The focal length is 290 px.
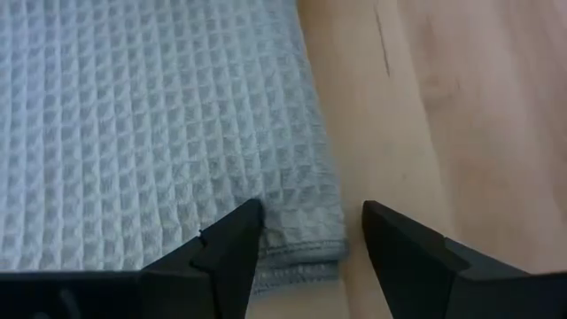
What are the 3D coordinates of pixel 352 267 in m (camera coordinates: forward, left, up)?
(0.104, -0.024, -0.038)

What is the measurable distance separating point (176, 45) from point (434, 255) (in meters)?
0.121

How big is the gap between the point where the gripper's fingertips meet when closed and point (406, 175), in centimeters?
3.9

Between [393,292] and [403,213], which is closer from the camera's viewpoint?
[393,292]

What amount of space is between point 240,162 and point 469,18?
0.388ft

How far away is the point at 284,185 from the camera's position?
0.336 feet

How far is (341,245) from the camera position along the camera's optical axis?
3.78 inches

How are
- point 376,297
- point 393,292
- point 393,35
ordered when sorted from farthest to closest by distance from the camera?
1. point 393,35
2. point 376,297
3. point 393,292

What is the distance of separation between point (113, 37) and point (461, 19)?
0.152m

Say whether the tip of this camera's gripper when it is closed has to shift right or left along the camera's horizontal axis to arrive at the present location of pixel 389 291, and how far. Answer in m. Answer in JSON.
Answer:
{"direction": "right", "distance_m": 0.021}

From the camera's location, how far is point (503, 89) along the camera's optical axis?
118 millimetres

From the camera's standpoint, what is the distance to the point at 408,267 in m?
0.073

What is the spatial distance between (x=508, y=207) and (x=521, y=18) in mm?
84

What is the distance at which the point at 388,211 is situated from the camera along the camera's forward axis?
9.4 cm

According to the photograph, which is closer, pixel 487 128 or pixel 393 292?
pixel 393 292

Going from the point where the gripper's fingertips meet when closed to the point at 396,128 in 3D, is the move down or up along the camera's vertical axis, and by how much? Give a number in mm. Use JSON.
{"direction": "up", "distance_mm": 32}

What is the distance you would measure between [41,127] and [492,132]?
0.182 m

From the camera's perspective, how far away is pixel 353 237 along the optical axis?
4.20 inches

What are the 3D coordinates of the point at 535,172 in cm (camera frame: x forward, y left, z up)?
(11.1, -9.8, -0.4)

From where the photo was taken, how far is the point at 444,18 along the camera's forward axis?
0.410 feet

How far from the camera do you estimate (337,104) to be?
0.117 metres

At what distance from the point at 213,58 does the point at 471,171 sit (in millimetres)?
113

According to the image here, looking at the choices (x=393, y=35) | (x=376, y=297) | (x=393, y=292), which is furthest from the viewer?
(x=393, y=35)

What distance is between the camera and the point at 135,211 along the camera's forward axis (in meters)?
0.105

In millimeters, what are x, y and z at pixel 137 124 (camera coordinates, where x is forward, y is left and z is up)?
(115, 60, 15)

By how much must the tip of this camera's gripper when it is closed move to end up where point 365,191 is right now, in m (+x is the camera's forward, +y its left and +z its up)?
(0.000, -0.020, 0.008)
